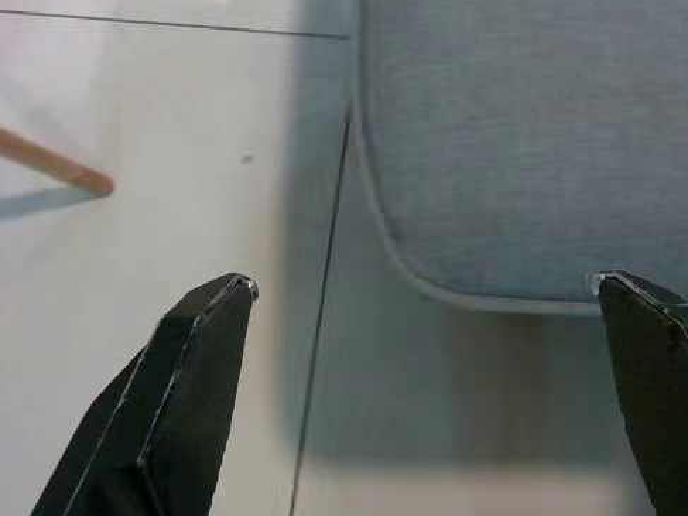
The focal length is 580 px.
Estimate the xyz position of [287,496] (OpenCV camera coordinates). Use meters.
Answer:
(-0.052, 0.225, 0.556)

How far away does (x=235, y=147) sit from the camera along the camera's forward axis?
67.1 centimetres

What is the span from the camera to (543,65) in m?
0.27

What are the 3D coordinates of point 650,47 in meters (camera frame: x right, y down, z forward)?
(0.150, -0.103, 0.267)

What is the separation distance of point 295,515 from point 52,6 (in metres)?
0.70

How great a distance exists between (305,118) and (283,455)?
367mm

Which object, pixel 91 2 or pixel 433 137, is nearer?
pixel 433 137

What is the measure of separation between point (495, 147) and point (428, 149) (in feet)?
0.10

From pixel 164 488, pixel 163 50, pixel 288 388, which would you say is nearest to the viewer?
pixel 164 488

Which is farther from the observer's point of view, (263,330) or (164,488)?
(263,330)

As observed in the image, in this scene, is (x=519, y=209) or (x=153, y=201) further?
(x=153, y=201)

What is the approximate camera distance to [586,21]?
273mm

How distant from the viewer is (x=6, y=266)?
654 millimetres

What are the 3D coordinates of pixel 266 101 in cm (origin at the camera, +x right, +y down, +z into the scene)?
(-9.1, -18.6, 68.6)

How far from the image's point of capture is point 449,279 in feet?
0.88

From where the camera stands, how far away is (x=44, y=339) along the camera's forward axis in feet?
2.06

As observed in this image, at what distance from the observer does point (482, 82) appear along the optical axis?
277 millimetres

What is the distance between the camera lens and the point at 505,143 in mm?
268

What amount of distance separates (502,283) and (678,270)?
3.11 inches

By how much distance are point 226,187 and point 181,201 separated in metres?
0.05

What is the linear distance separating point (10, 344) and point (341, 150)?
0.40 meters

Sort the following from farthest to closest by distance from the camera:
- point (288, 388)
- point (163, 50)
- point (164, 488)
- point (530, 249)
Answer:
point (163, 50) → point (288, 388) → point (530, 249) → point (164, 488)

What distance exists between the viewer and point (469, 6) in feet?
0.94
